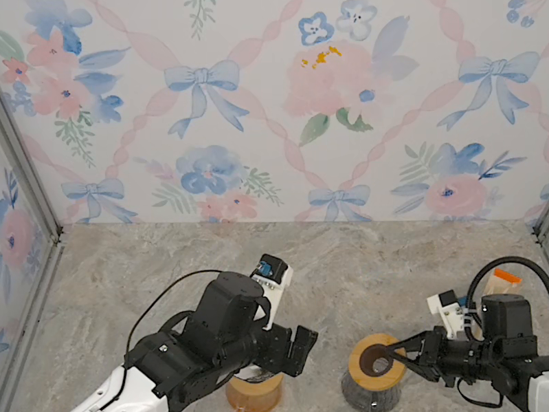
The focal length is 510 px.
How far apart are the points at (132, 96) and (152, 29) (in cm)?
14.6
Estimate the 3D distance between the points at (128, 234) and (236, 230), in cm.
25.9
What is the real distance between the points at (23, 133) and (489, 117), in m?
0.955
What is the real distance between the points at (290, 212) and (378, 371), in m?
0.516
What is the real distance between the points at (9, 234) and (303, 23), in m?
0.726
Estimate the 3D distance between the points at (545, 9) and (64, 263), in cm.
107.6
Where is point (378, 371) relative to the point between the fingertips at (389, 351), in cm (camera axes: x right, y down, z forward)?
-2.0, 3.2, -0.7
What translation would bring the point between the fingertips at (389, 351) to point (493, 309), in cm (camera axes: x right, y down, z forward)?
11.5, -7.8, -13.9
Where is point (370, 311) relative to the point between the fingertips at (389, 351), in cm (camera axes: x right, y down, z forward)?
1.3, -5.3, 22.1
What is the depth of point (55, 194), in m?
1.185
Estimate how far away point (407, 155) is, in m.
1.119
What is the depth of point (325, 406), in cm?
94.8
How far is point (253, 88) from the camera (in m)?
0.994
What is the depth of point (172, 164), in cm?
112.8
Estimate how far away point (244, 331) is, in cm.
58.5
